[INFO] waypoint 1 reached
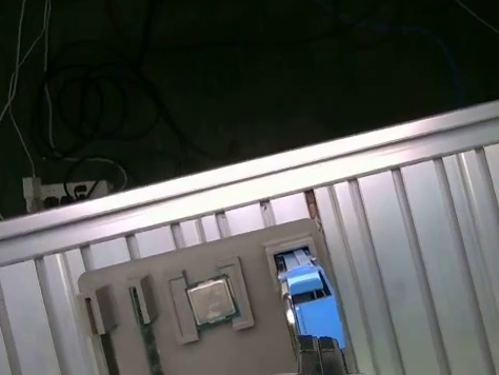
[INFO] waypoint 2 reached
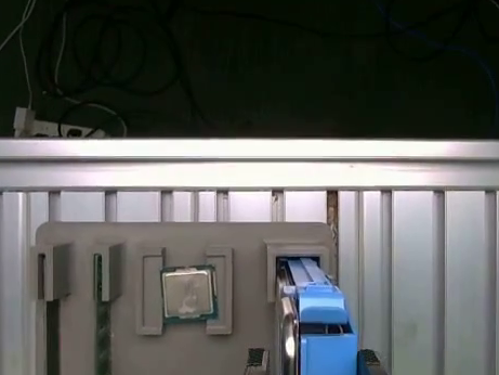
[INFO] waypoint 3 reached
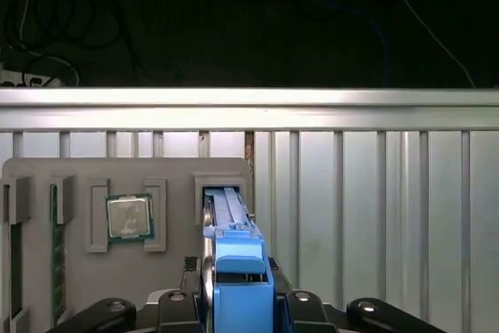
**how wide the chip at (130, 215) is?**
I'd put it at 35mm.

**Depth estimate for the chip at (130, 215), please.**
The depth is 285mm.

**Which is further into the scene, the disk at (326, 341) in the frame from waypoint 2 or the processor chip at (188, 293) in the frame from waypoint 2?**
The processor chip is more distant.

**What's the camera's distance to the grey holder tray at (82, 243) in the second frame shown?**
293mm.

